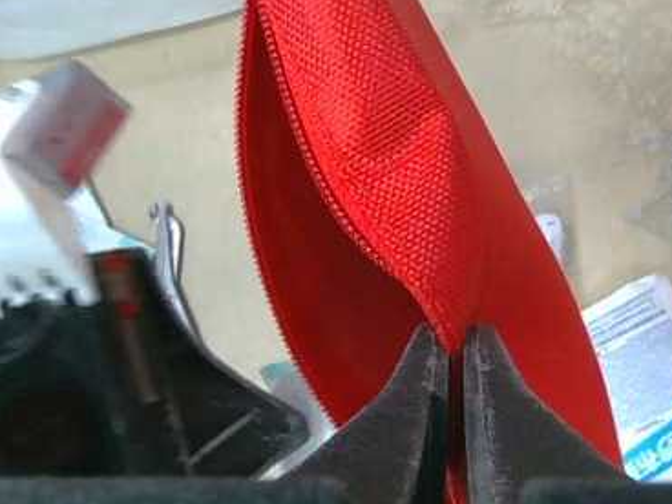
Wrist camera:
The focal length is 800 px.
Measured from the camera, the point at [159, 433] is 0.27 m away.
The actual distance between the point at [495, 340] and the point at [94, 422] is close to 0.17 m.
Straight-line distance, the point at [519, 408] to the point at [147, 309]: 0.19 m.
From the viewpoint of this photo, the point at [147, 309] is 0.27 m away.
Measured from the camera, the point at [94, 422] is 0.26 m away.
